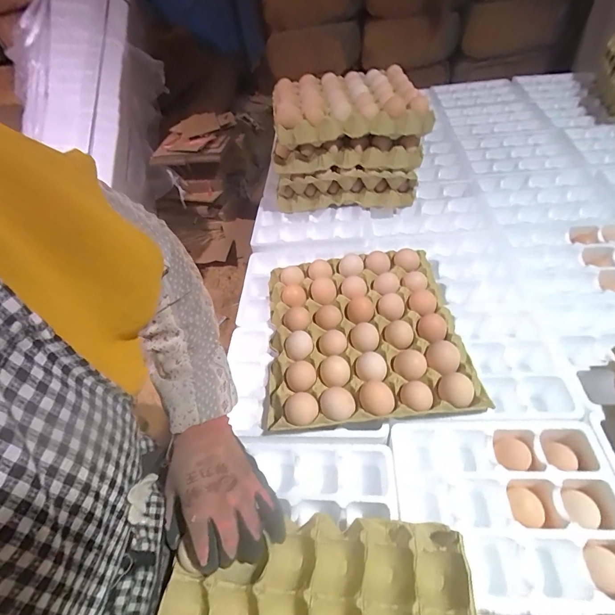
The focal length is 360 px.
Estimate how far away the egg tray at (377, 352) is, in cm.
52.9
